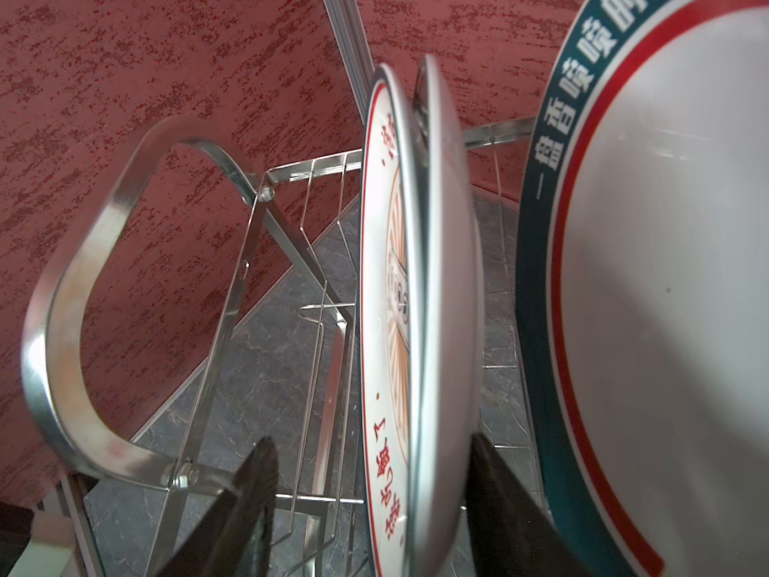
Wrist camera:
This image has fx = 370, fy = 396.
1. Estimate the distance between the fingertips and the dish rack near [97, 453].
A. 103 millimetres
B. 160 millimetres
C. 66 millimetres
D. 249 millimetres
A. 103 millimetres
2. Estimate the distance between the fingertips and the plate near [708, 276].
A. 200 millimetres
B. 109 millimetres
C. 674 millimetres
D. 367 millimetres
B. 109 millimetres
